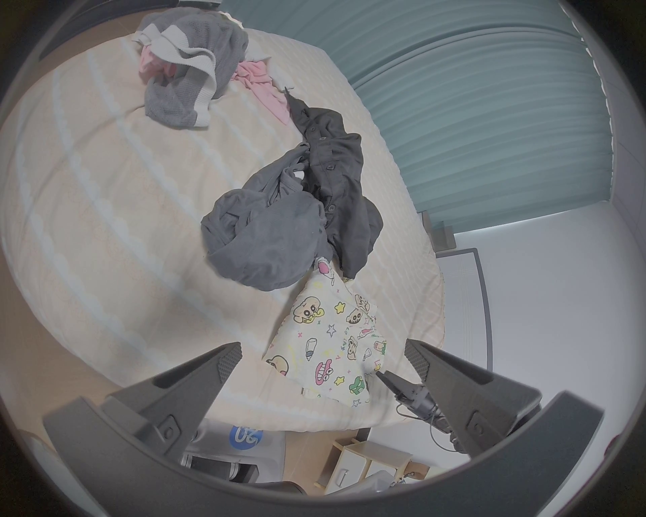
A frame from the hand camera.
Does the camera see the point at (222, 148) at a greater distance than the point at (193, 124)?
Yes

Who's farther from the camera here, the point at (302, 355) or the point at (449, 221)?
The point at (449, 221) is deeper.

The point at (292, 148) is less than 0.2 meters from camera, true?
No

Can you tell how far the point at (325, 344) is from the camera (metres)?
It's 0.266 meters away.

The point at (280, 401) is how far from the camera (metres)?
It's roughly 0.221 meters from the lens.

